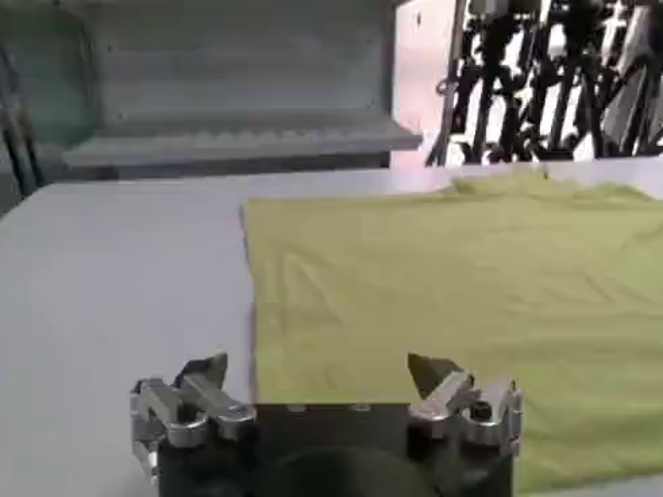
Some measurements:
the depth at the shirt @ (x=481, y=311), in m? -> Close to 0.353 meters.
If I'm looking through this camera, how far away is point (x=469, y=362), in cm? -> 29.7 centimeters from the camera.
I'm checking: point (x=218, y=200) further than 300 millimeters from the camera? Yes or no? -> yes
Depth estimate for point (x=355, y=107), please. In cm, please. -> That's 146.4 centimeters.
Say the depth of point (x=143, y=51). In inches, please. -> Somewhere near 50.2 inches.
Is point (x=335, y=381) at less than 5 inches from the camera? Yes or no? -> no
